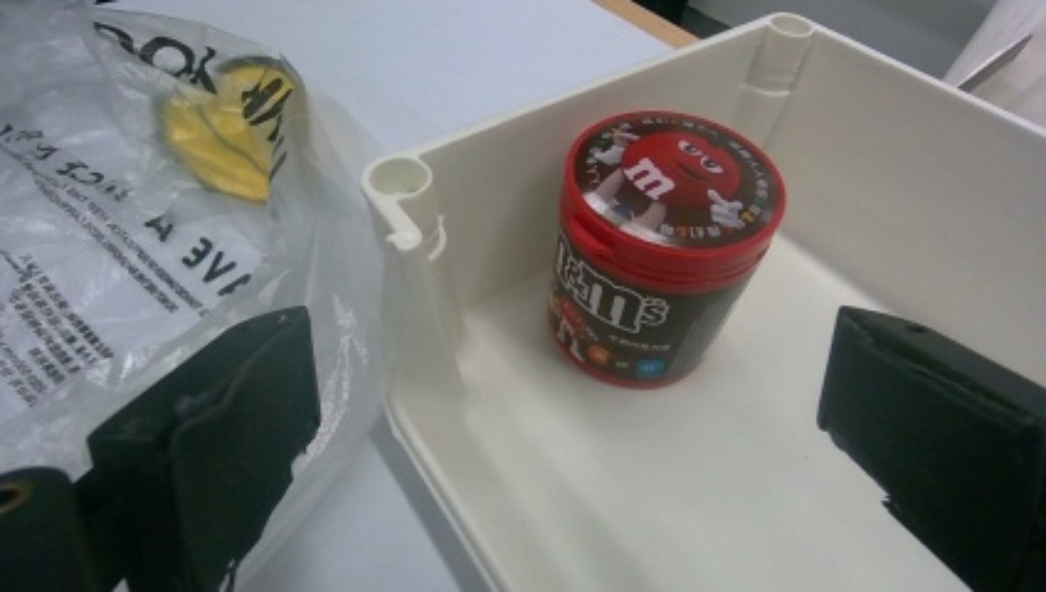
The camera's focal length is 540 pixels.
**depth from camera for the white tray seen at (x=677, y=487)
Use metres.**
0.174

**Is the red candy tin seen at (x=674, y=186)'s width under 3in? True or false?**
true

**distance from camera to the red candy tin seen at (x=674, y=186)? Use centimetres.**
15.0

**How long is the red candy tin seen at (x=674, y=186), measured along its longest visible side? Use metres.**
0.091

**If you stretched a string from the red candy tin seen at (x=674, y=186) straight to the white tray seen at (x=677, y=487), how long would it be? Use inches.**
3.8

